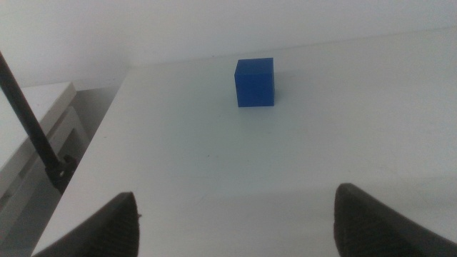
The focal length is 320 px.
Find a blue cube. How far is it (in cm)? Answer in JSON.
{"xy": [255, 83], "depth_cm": 40.9}
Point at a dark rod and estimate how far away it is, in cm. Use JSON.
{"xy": [29, 122], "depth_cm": 41.2}
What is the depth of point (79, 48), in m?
0.60
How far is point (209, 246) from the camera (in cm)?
26.6
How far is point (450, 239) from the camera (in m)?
0.24
